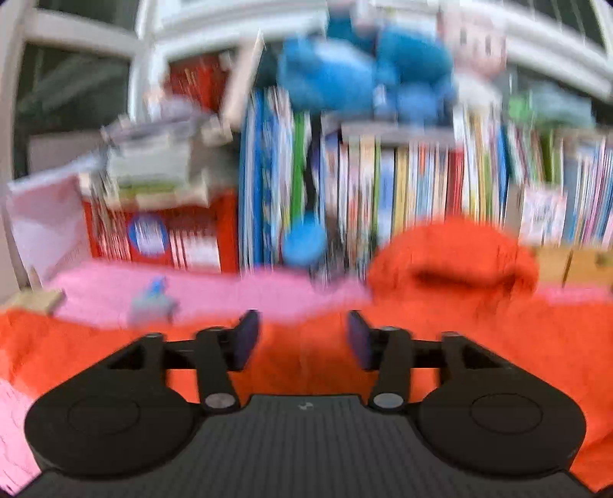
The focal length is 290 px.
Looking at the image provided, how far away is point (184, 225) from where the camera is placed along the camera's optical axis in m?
0.44

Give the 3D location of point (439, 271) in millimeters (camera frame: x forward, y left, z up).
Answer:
(304, -153, -25)

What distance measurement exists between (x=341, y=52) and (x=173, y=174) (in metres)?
0.31

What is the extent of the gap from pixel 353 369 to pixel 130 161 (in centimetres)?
43.9

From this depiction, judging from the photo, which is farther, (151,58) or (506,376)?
(151,58)

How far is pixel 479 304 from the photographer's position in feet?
0.97

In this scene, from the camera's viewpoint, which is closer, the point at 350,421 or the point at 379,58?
the point at 350,421

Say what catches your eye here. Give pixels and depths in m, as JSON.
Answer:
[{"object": "orange hooded jacket", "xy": [452, 291], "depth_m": 0.318}, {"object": "red crate", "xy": [161, 238], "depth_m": 0.459}, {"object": "pink rabbit-print cover", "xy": [214, 296], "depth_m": 0.389}]

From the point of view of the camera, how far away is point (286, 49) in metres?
0.34

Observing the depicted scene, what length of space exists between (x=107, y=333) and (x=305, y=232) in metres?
0.29

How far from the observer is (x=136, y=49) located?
50.9 cm

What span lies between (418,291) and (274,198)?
0.24 meters

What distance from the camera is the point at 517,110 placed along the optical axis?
0.40 m

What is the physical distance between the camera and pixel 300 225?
0.41 m

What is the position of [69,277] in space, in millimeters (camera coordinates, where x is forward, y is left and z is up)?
(404, 445, -54)

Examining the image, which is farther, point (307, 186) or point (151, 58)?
point (151, 58)

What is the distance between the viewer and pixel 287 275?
454 mm

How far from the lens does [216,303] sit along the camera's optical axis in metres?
0.37
